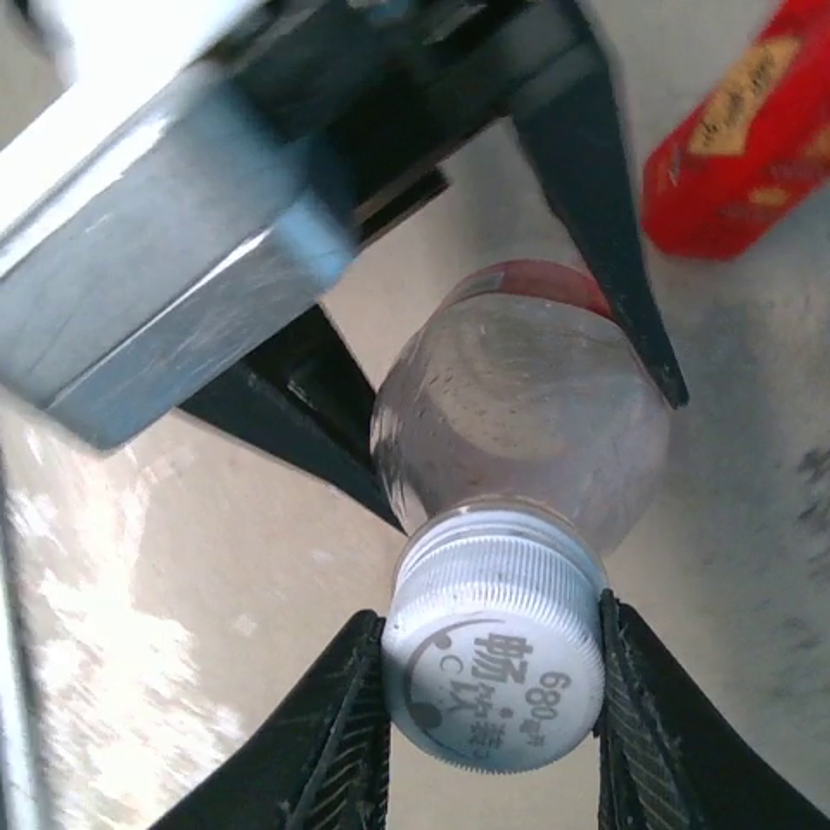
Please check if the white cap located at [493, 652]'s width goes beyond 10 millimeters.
Yes
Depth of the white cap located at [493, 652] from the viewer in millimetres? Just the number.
82
